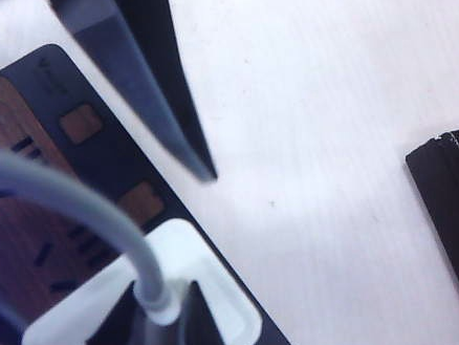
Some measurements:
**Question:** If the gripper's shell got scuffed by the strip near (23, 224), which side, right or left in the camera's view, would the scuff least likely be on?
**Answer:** right

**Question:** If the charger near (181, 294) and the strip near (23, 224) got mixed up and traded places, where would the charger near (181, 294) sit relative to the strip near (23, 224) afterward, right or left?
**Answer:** left

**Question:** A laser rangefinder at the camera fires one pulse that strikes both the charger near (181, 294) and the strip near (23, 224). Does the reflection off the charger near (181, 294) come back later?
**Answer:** no

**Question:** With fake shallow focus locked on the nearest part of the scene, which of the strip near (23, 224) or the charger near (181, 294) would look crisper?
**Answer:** the charger

